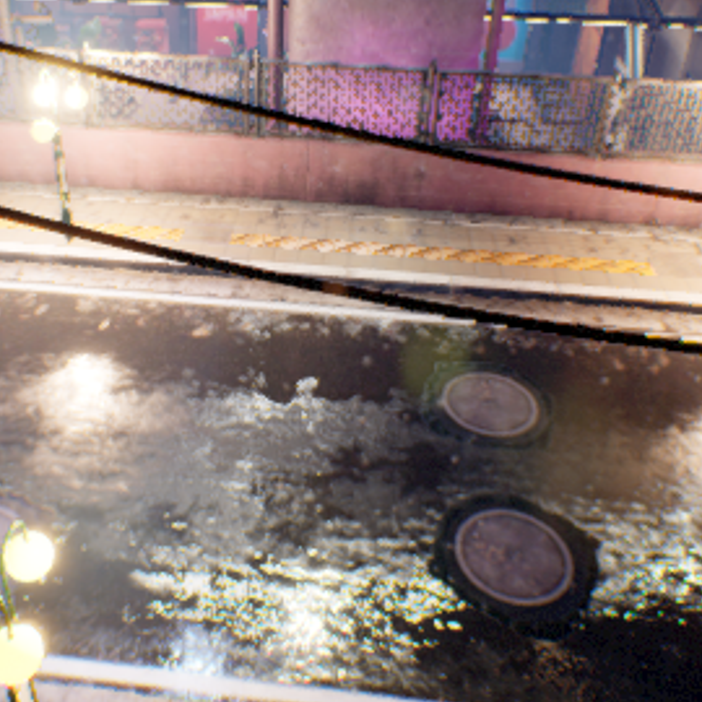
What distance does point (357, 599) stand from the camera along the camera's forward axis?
24.7 feet

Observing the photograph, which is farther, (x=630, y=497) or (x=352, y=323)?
(x=352, y=323)

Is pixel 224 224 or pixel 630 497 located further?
pixel 224 224

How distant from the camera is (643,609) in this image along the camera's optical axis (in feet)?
25.4

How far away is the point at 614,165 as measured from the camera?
1214 centimetres

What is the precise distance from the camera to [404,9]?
12.4m

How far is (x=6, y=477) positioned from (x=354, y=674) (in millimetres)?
3888

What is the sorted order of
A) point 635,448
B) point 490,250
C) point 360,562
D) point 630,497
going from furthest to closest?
point 490,250 > point 635,448 > point 630,497 > point 360,562

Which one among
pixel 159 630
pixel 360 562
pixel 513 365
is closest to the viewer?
pixel 159 630

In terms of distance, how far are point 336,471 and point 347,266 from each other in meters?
3.58

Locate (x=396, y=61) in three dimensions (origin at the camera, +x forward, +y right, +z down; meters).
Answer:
(12.89, 0.70, -4.66)

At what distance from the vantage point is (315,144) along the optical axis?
476 inches

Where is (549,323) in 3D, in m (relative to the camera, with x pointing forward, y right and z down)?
(2.64, 0.60, -0.10)

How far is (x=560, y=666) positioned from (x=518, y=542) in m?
1.22

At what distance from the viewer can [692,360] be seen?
10.6 metres

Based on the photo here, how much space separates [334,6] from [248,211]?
348 centimetres

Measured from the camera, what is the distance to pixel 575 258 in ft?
39.0

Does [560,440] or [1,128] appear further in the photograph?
[1,128]

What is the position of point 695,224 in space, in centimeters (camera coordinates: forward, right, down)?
(1269, 504, -195)

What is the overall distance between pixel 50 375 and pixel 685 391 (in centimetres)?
732

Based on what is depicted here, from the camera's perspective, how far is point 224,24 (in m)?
33.1

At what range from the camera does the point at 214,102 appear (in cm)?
319

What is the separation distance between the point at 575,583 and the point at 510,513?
2.84 feet
